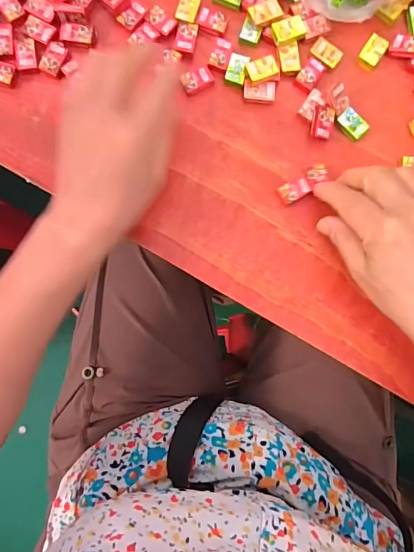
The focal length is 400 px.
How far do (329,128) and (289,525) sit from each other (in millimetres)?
296

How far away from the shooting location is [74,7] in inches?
12.81

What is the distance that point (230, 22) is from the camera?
1.103ft

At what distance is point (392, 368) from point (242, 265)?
0.486ft

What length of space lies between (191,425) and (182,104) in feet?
0.916

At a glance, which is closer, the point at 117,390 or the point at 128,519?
the point at 128,519

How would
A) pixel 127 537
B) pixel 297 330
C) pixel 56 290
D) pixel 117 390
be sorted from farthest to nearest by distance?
1. pixel 117 390
2. pixel 297 330
3. pixel 56 290
4. pixel 127 537

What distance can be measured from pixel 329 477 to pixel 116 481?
0.185m

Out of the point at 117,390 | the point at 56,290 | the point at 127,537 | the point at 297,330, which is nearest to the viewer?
the point at 127,537

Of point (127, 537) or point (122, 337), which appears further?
point (122, 337)

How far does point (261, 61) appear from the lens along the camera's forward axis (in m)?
0.321

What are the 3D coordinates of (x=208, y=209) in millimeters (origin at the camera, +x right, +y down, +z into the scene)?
(1, -55, 329)

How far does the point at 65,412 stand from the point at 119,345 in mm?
94

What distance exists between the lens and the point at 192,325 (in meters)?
0.413

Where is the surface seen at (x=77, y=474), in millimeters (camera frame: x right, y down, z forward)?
(-115, 177, 353)

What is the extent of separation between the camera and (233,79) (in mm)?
330

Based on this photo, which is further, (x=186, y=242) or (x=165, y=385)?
(x=165, y=385)

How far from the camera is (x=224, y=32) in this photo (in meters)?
0.335

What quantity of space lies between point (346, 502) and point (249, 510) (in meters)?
0.131

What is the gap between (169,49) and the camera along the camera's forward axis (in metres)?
0.329

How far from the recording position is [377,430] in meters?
0.379

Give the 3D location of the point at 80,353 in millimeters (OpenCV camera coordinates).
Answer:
(-132, 81, 412)

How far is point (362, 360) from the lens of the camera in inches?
12.81
